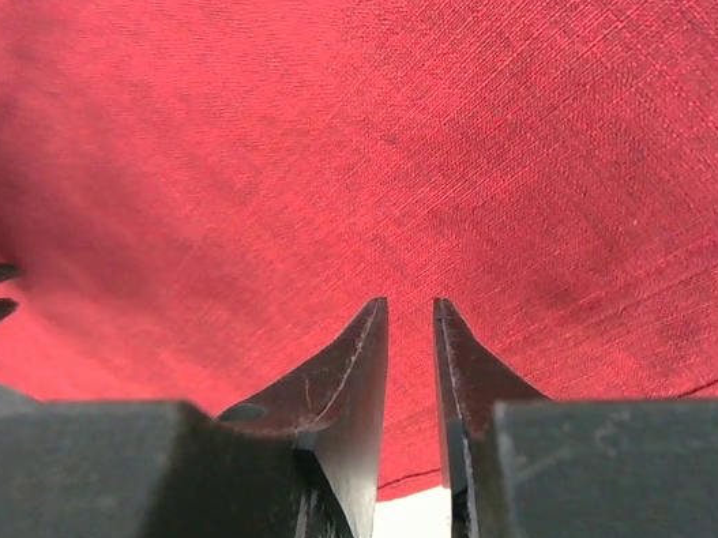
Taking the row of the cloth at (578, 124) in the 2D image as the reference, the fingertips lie below it.
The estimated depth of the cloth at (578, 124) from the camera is 13.8 centimetres.
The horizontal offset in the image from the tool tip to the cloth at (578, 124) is 4.4 centimetres right.
